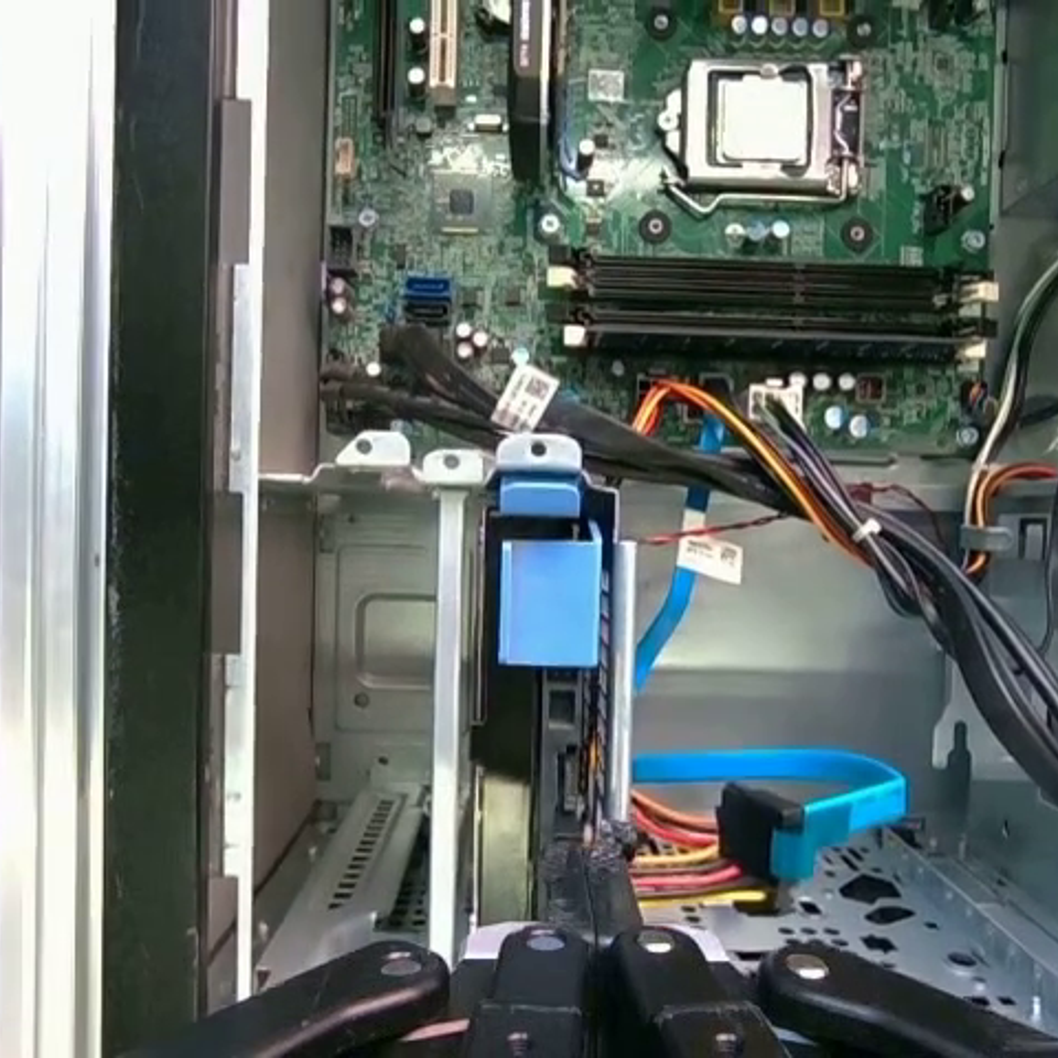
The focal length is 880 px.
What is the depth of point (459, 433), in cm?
26.6
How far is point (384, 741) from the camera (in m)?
0.335
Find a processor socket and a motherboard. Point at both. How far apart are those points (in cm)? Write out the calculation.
Processor socket: pixel (754, 131), depth: about 31.4 cm
Motherboard: pixel (730, 197), depth: about 31.5 cm
Offset across the image: about 2.5 cm
Depth offset = 31.5 - 31.4 = 0.1 cm
Straight-line distance = sqrt(offset across the image^2 + depth offset^2) = sqrt(2.5^2 + 0.1^2) = 2.5 cm
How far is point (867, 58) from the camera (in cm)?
31.8
